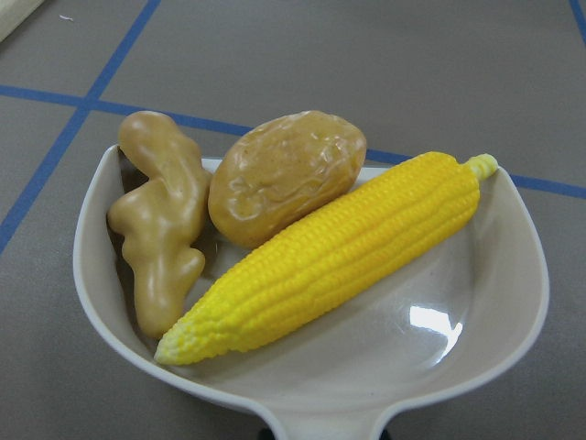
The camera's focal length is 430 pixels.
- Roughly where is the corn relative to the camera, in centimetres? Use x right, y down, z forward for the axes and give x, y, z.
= (2.7, 0.9, 19.2)
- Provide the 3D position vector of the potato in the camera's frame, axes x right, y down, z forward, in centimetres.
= (0.2, -3.0, 20.4)
